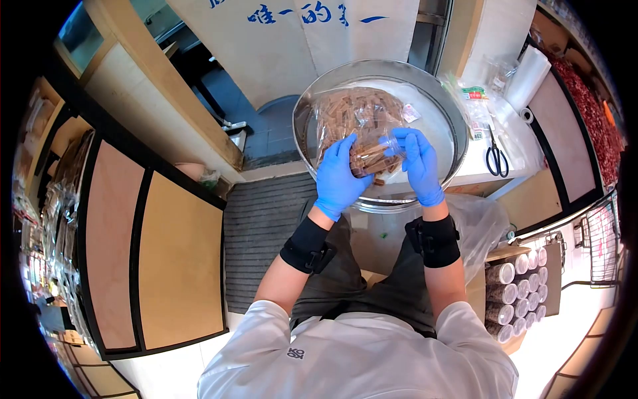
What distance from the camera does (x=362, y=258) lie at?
3.225 feet

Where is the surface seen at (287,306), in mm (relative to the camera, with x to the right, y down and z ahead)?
(-69, 208, 349)

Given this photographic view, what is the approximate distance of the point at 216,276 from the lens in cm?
91.7

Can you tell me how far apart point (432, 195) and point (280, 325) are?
34.3 cm

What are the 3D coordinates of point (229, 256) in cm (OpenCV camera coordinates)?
(-53.5, 33.4, 104.6)

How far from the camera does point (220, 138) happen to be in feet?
2.865

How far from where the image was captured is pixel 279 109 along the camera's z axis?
46.37 inches

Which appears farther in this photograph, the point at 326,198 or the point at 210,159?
the point at 210,159

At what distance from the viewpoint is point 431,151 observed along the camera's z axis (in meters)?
0.302

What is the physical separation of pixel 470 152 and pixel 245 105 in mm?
1408

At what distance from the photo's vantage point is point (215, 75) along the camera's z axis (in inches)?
57.54

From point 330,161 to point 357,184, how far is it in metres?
0.067

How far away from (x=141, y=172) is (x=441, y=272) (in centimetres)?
97.1

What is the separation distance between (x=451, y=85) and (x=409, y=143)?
0.347m

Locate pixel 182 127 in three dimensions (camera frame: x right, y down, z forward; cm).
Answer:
(-59.4, -29.7, 67.5)

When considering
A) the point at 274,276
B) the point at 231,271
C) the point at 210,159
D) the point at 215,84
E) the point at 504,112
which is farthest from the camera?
the point at 215,84

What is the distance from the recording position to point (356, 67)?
0.530 meters

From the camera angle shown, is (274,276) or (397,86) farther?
(397,86)

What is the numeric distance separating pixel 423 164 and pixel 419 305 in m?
0.358

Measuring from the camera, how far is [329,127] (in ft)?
1.411

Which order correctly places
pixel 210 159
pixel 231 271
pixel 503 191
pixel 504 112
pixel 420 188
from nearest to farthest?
pixel 420 188, pixel 504 112, pixel 503 191, pixel 210 159, pixel 231 271

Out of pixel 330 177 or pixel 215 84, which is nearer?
pixel 330 177

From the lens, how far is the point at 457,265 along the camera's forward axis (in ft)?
1.072
